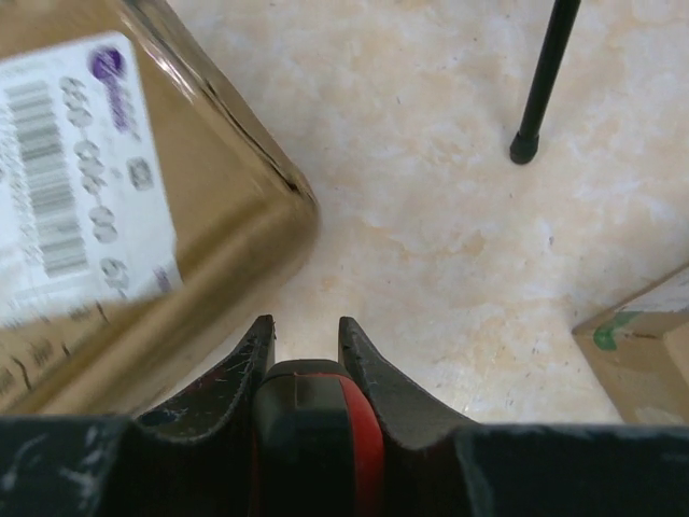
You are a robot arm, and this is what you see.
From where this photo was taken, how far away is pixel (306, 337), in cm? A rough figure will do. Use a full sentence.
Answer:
Pixel (306, 337) appears at a camera distance of 35 centimetres.
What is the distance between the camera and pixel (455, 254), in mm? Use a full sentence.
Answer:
From where the picture was taken, pixel (455, 254) is about 353 millimetres away.
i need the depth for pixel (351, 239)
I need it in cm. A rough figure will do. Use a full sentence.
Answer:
Relative to the camera, pixel (351, 239) sits at a depth of 35 centimetres.
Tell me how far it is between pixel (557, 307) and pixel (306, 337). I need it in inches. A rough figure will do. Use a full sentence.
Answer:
The distance from pixel (557, 307) to pixel (306, 337) is 7 inches.
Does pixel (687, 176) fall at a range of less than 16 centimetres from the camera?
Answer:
nope
